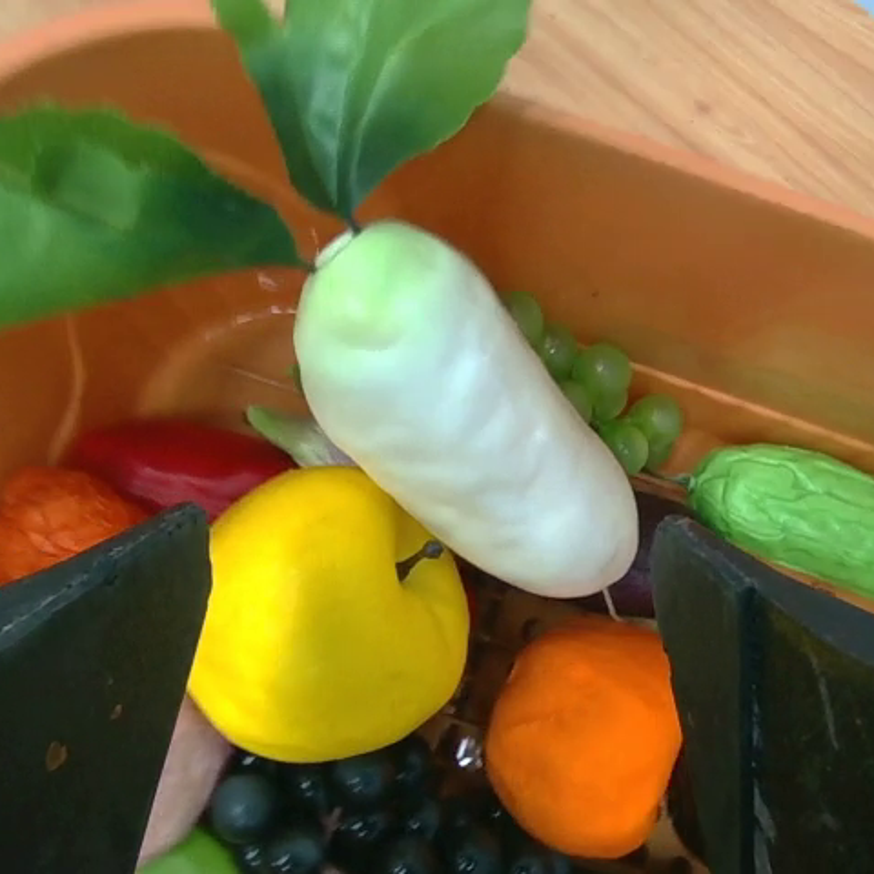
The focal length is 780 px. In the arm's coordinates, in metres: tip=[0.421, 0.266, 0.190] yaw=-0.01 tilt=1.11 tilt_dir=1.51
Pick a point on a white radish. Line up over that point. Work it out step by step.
White radish: pixel (461, 428)
Spot straight below the gripper: (420, 552)
Offset right in the picture: about 0.007 m
Offset up in the picture: about 0.023 m
Picture right, in the arm's axes = (cos(yaw), sin(yaw)) = (cos(-0.01), sin(-0.01)) = (1.000, -0.010)
Picture up, in the arm's axes = (-sin(yaw), cos(yaw)) = (0.010, 1.000)
Move = offset right * picture right + offset up * picture up = 0.007 * (1.000, -0.010) + 0.023 * (0.010, 1.000) = (0.007, 0.023) m
Goal = tip + move = (0.421, 0.266) + (0.007, 0.023) = (0.428, 0.289) m
Distance to move = sqrt(0.007^2 + 0.023^2) = 0.024 m
Lined up before moving (within 0.02 m)? 0.024 >= 0.02, so no
